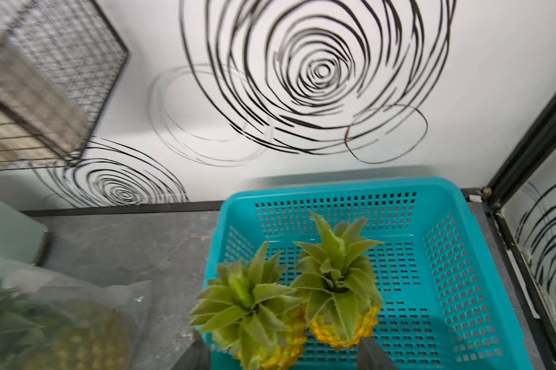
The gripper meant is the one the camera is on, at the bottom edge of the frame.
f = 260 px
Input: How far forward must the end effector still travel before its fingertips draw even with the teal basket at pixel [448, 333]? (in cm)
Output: 18.2 cm.
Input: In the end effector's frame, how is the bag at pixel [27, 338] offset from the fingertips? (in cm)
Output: Left by 27.3 cm, then down by 15.6 cm, then forward by 12.2 cm.
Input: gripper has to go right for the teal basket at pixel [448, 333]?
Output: Yes.
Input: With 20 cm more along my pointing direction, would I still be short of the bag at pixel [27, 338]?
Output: No.
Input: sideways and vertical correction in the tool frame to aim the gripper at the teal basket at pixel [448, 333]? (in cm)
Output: Right by 22.2 cm, then down by 22.0 cm.
